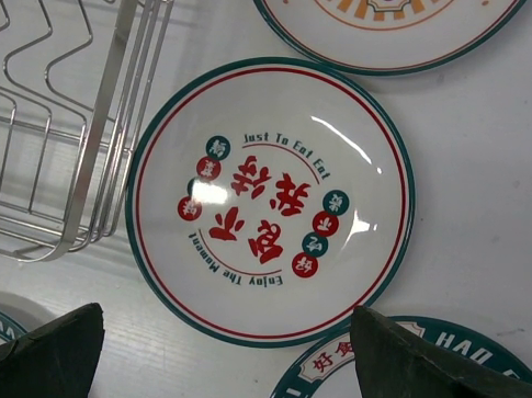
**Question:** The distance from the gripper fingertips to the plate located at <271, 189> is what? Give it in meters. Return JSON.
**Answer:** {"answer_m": 0.182}

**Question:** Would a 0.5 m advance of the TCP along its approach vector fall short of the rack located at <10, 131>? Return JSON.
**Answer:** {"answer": false}

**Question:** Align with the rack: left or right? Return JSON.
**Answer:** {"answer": "left"}

